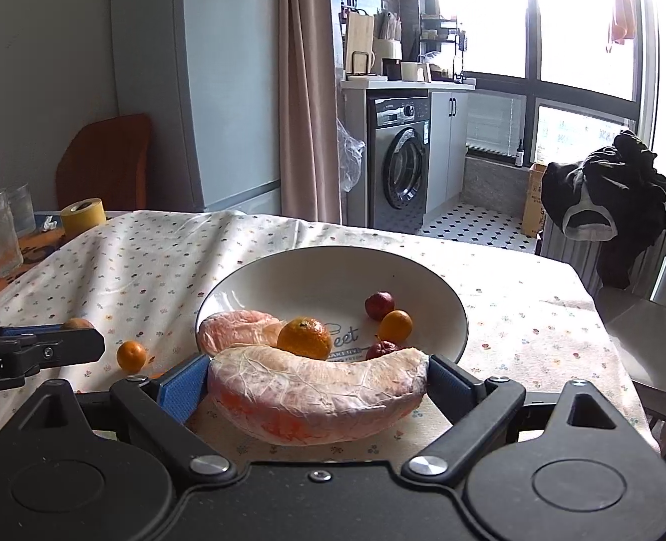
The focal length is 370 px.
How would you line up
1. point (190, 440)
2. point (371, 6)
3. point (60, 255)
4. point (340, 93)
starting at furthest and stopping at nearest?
point (371, 6), point (340, 93), point (60, 255), point (190, 440)

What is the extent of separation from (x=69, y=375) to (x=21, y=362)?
6.79 inches

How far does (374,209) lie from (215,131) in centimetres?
95.7

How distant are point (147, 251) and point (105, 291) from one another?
11.5cm

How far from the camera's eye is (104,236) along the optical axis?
46.7 cm

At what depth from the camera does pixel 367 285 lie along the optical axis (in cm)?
34.4

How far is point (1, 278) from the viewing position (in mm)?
400

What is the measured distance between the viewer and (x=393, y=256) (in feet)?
1.142

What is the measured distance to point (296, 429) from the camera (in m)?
0.106

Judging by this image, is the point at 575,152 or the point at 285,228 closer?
the point at 285,228

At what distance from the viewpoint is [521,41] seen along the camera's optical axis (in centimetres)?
198.9

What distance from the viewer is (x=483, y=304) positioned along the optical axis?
1.108 feet

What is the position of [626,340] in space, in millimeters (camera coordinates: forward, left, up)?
(680, -712, -168)

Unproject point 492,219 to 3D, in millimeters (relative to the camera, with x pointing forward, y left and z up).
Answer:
(2396, -1105, 351)

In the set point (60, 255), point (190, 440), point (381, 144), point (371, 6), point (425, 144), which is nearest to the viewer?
point (190, 440)

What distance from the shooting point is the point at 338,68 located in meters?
1.203

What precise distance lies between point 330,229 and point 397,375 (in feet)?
1.262

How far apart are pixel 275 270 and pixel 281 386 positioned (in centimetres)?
23.8

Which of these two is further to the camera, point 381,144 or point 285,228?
point 381,144

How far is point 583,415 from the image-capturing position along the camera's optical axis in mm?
72

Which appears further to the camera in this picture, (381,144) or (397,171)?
(397,171)

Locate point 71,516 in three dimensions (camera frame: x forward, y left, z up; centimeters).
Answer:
(3.5, 3.8, -3.7)

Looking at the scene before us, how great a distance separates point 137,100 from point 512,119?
2391 mm
